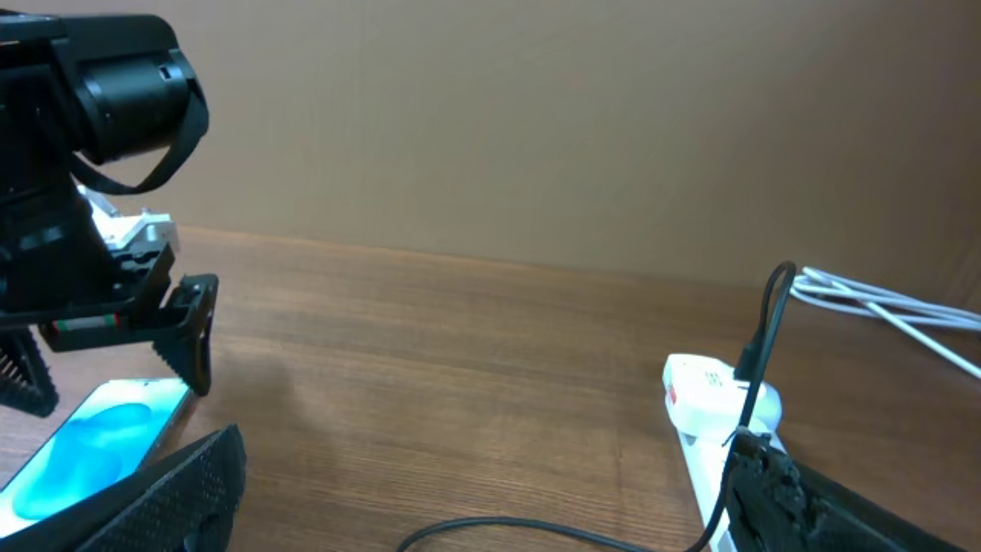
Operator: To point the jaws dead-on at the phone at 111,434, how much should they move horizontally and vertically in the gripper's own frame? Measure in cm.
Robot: Left 24.7 cm; down 15.8 cm
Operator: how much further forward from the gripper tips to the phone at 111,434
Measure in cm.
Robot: 17.6 cm
